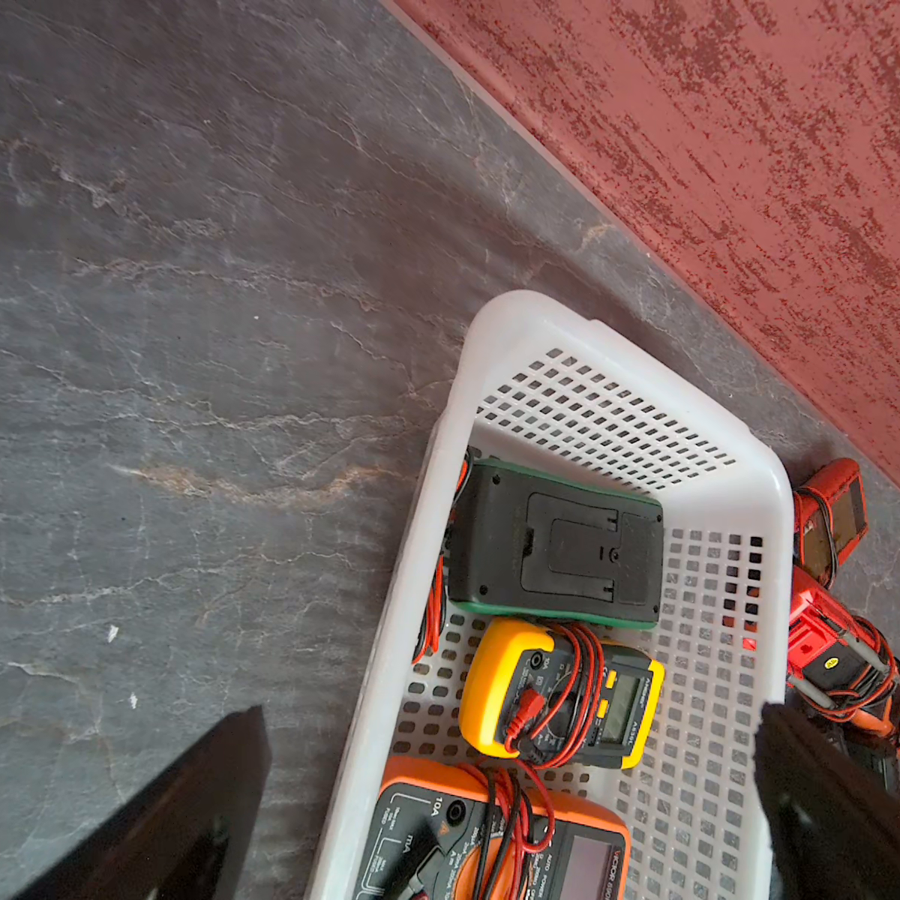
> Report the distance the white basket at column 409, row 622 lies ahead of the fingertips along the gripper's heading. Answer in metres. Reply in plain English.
Projected onto the approach axis, the distance from the fingertips to the white basket at column 409, row 622 comes to 0.072m.
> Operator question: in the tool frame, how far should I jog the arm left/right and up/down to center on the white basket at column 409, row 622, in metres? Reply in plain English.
The alignment correction needed for the white basket at column 409, row 622 in the end effector's frame is 0.035m left and 0.045m down.
